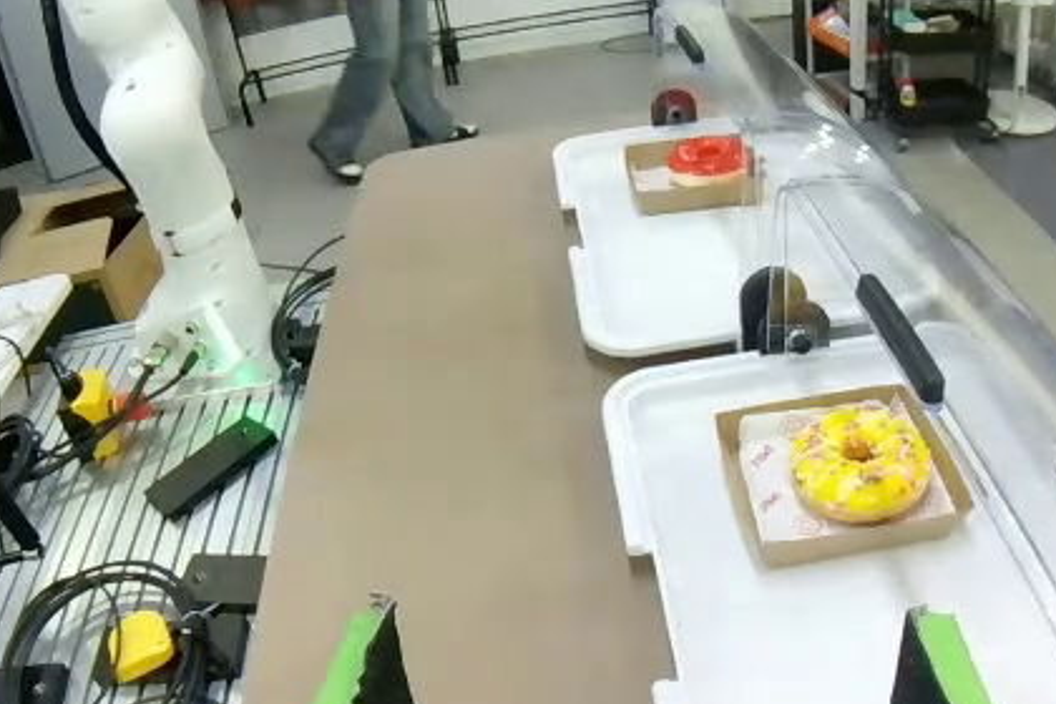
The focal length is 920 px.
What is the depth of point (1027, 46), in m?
2.795
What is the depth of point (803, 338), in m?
0.666
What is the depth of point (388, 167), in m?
1.147
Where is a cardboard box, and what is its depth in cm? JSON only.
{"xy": [906, 529], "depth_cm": 54.8}
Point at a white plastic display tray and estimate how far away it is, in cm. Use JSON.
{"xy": [654, 277], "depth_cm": 83.8}
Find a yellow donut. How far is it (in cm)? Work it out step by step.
Position in the image: (863, 461)
Edge pixels: (793, 476), (929, 453)
Span in the image = √((929 - 793)² + (476 - 453)²) = 138 px
Physical span ≈ 9.3 cm
Distance from the camera = focal length × physical span / span in the image = 920 × 9.3 / 138 = 62.0 cm
